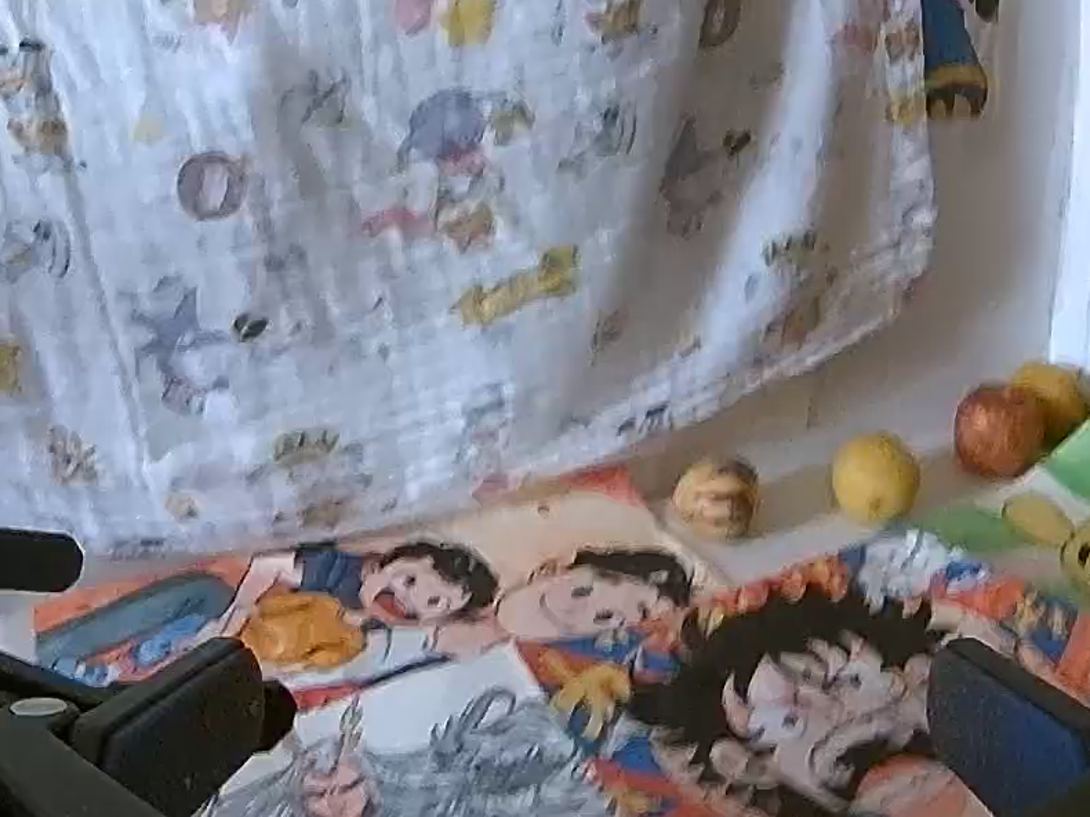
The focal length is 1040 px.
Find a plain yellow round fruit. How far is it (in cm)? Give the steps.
Location: (876, 472)
Edges: (876, 434), (876, 525)
Size in the image = 525 - 434 = 91 px
True size ≈ 5.7 cm
Distance from the camera = focal length × true size / size in the image = 1040 × 5.7 / 91 = 65.1 cm
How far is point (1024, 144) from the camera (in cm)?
69.2
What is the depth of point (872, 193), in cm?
62.8
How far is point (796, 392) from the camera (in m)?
0.70
